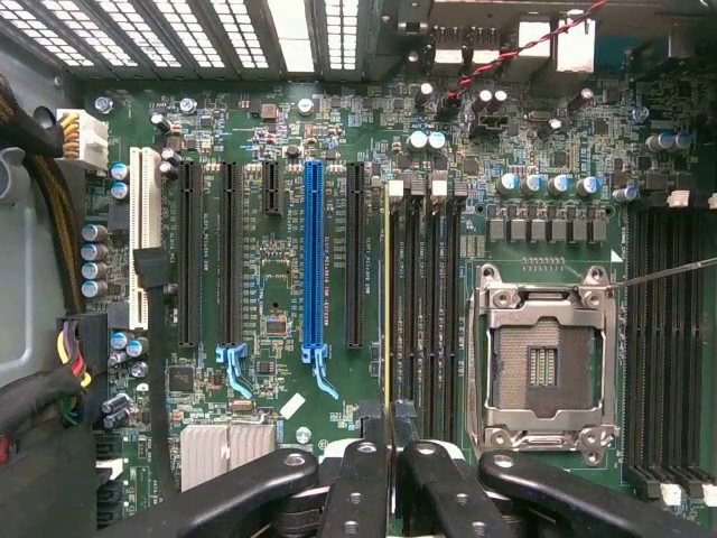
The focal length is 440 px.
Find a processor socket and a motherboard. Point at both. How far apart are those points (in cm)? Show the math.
Processor socket: at (541, 376), depth ≈ 22.2 cm
Motherboard: at (295, 290), depth ≈ 22.2 cm
Difference in the image plane ≈ 13.2 cm
Depth difference = 22.2 - 22.2 = 0.0 cm
Distance = √(difference in the image plane² + depth difference²) = √(13.2² + 0.0²) = 13.2 cm
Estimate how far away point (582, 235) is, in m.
0.218
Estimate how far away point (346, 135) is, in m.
0.221
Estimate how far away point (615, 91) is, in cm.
22.3
